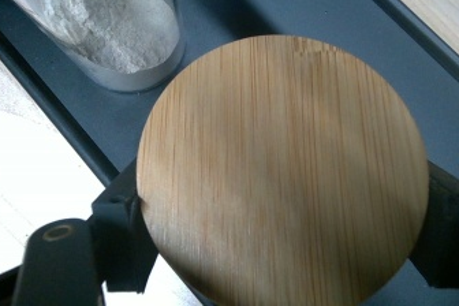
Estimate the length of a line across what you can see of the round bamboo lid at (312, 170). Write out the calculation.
Physical size ≈ 5.9 cm
Edge pixels: (137, 170), (426, 170)
Size in the image = 426 − 137 = 289 px
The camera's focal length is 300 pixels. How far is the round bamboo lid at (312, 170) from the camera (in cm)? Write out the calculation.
Distance = focal length × physical size ÷ size in the image = 300 × 5.9 ÷ 289 = 6.1 cm
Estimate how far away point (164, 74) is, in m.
0.16
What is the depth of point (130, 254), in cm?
6.7
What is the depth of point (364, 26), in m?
0.18
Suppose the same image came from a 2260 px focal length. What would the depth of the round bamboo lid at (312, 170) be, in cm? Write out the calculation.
Distance = focal length × physical size ÷ size in the image = 2260 × 5.9 ÷ 289 = 46.1 cm
